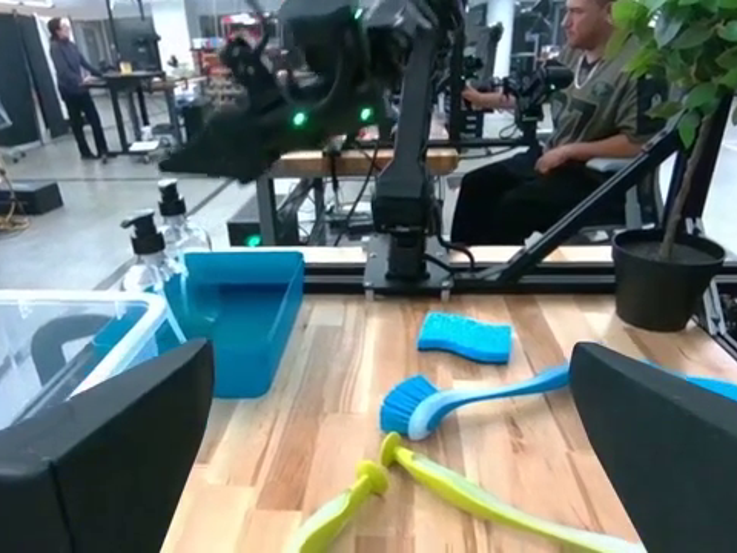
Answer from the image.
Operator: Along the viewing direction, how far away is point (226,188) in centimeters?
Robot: 415.6 cm
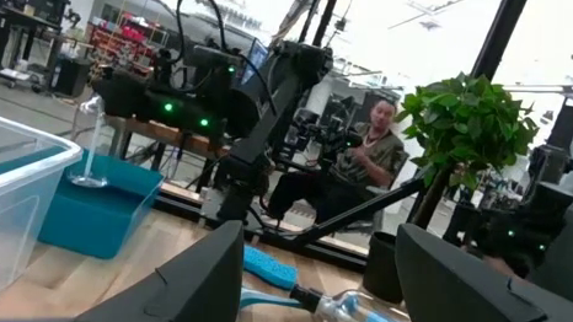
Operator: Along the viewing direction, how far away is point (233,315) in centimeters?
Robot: 9.1 cm
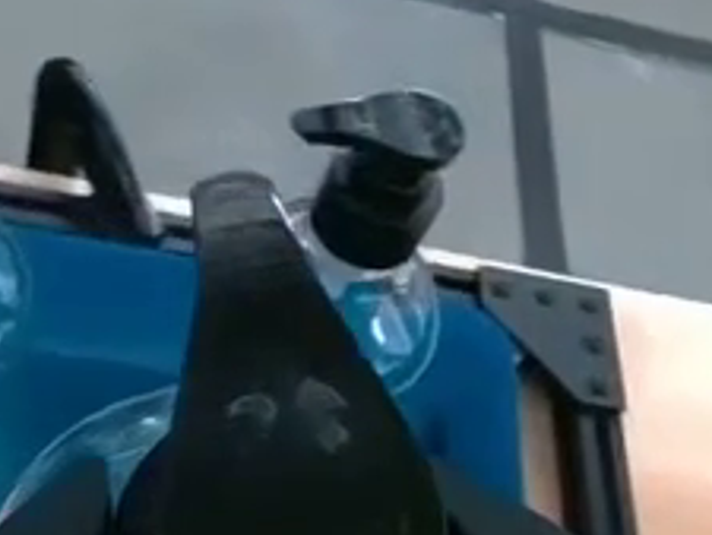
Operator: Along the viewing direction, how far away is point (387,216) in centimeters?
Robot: 26.1 cm
